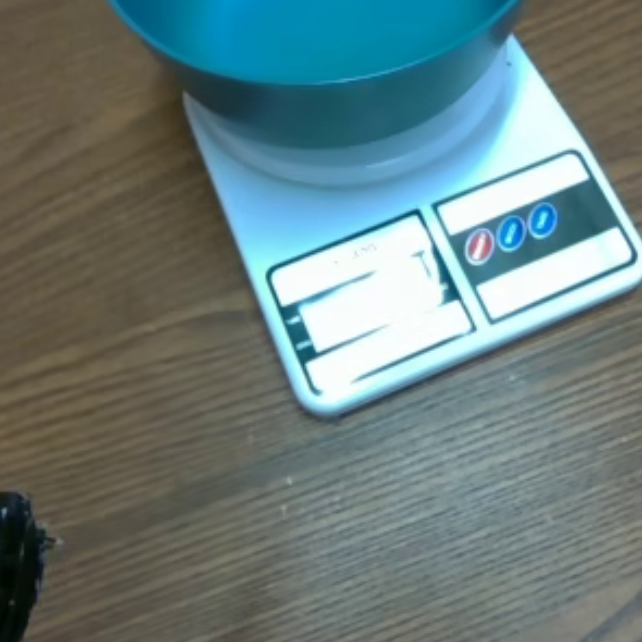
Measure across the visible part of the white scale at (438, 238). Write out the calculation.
Real size ≈ 15.1 cm
Opposite edges: (247, 263), (578, 130)
Apparent size = √((578 - 247)² + (263 - 130)²) = 357 px
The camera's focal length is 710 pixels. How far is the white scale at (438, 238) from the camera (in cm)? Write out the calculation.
Depth = focal length × real size / apparent size = 710 × 15.1 / 357 = 30.0 cm
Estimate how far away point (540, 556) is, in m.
0.255
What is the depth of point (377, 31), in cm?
30.5
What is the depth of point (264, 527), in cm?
26.3
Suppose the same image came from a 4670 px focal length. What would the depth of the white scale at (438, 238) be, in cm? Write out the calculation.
Depth = focal length × real size / apparent size = 4670 × 15.1 / 357 = 197.5 cm
